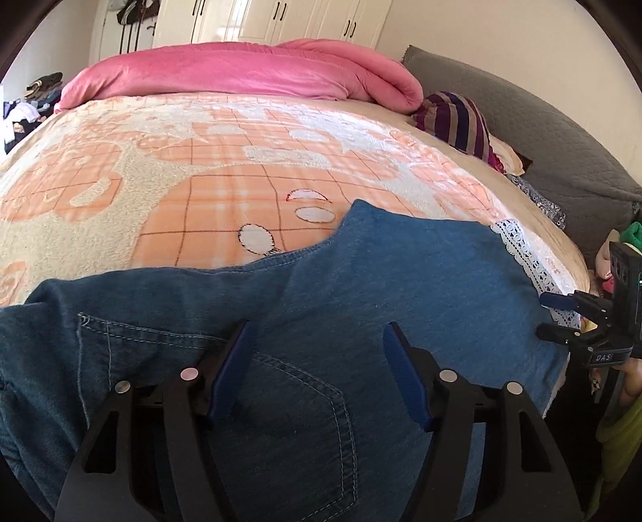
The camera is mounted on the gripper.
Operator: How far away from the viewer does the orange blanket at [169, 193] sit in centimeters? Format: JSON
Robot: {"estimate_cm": 18}
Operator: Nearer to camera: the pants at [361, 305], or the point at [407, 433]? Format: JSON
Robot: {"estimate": "point at [407, 433]"}
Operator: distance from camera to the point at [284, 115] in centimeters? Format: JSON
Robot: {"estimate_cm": 42}
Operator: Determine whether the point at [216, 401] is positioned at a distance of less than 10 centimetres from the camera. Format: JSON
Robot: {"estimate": true}
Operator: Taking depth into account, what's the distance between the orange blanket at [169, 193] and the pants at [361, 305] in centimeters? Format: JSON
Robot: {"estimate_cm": 18}
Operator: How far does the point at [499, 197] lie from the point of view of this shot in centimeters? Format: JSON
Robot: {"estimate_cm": 51}
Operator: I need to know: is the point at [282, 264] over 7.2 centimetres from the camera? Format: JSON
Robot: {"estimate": true}
